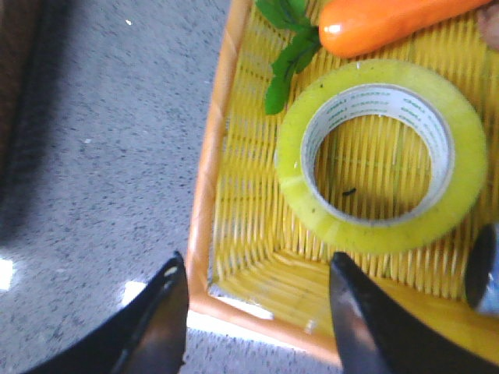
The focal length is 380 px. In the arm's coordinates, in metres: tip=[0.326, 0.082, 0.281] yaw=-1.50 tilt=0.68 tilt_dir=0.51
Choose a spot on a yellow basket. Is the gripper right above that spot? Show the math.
Yellow basket: pixel (270, 262)
Where the gripper would land: (328, 275)
Error right in the image ~ -0.033 m
Error up in the image ~ 0.008 m
Image right, in the arm's axes = (cos(yaw), sin(yaw)) = (cos(-1.50), sin(-1.50)) = (0.071, -0.997)
Image up, in the arm's axes = (-sin(yaw), cos(yaw)) = (0.997, 0.071)
Move = error right * image right + error up * image up = -0.033 * (0.071, -0.997) + 0.008 * (0.997, 0.071) = (0.006, 0.033) m
Goal = tip + move = (0.326, 0.082) + (0.006, 0.033) = (0.332, 0.115) m
Distance to move = sqrt(0.006**2 + 0.033**2) = 0.034 m
Lined up (within 0.02 m)? 0.034 >= 0.02, so no
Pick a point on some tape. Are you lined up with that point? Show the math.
Tape: pixel (399, 89)
Where the gripper would land: (328, 275)
Error right in the image ~ 0.055 m
Error up in the image ~ 0.103 m
Image right, in the arm's axes = (cos(yaw), sin(yaw)) = (cos(-1.50), sin(-1.50)) = (0.071, -0.997)
Image up, in the arm's axes = (-sin(yaw), cos(yaw)) = (0.997, 0.071)
Move = error right * image right + error up * image up = 0.055 * (0.071, -0.997) + 0.103 * (0.997, 0.071) = (0.107, -0.048) m
Goal = tip + move = (0.326, 0.082) + (0.107, -0.048) = (0.433, 0.034) m
Distance to move = sqrt(0.107**2 + (-0.048)**2) = 0.117 m
Lined up (within 0.02 m)? 0.117 >= 0.02, so no
